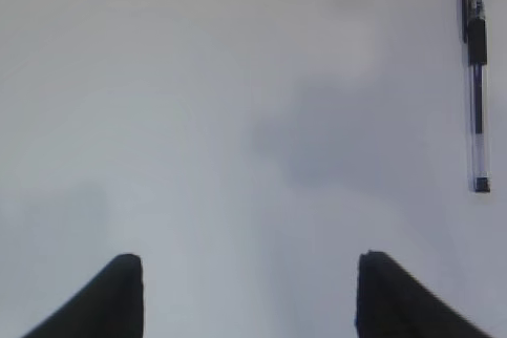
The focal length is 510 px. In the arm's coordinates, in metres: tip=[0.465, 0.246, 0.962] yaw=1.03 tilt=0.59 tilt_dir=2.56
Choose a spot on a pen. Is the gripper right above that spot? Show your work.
Pen: at (474, 76)
Where the gripper would land: (236, 278)
Error right in the picture ≈ 0.152 m
Error up in the picture ≈ 0.128 m
Picture right, in the arm's axes = (cos(yaw), sin(yaw)) = (cos(1.03), sin(1.03)) = (0.515, 0.857)
Picture up, in the arm's axes = (-sin(yaw), cos(yaw)) = (-0.857, 0.515)
Move = error right × picture right + error up × picture up = 0.152 × (0.515, 0.857) + 0.128 × (-0.857, 0.515) = (-0.031, 0.196) m
New position = tip + move = (0.465, 0.246) + (-0.031, 0.196) = (0.434, 0.442) m
Distance to move = √((-0.031)² + 0.196²) = 0.198 m
Lined up (within 0.02 m)? 0.198 ≥ 0.02, so no
